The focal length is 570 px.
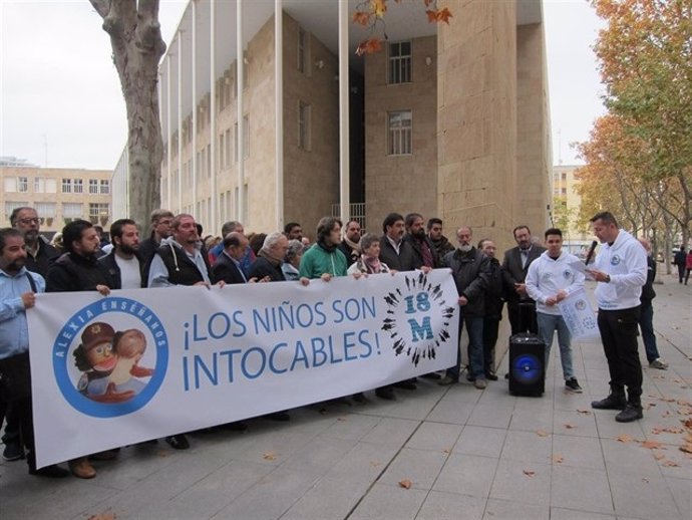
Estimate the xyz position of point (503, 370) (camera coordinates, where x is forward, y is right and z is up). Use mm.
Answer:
(8141, 2256, -1583)

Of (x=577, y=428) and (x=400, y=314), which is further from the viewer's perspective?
(x=400, y=314)

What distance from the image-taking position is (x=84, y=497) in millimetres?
3943

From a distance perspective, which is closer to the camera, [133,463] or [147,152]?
[133,463]

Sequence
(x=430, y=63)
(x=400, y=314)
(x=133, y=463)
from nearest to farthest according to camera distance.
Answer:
1. (x=133, y=463)
2. (x=400, y=314)
3. (x=430, y=63)

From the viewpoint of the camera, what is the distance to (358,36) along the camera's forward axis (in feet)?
85.0

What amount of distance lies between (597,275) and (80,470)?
4.84 metres

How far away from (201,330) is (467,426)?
269 cm

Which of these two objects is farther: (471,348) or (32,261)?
(471,348)

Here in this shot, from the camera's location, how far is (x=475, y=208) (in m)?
8.74

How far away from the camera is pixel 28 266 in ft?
18.4

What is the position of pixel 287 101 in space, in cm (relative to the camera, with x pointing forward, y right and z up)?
(2536, -261, 703)

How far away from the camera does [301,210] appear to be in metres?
26.1

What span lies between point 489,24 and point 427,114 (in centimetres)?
1932

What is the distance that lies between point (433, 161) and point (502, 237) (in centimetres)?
1871

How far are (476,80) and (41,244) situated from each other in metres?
6.42

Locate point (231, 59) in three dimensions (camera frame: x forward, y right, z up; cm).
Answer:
(3222, -649, 1131)

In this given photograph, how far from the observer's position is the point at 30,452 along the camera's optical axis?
4.34m

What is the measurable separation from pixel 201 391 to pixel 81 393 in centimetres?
98

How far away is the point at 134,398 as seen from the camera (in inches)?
176

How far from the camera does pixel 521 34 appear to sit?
22734 mm

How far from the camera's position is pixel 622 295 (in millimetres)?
5652

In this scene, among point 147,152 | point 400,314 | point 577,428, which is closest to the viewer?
point 577,428
